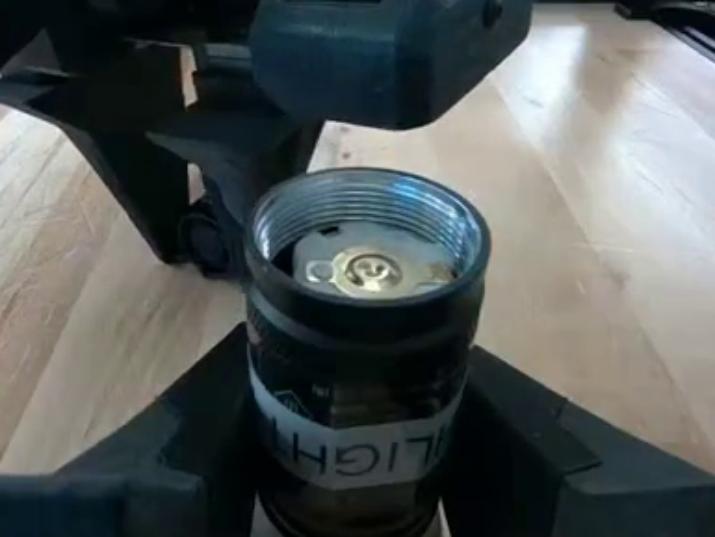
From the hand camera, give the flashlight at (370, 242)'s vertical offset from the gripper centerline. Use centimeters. up: 3 centimetres
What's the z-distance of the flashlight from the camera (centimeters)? about 8 centimetres
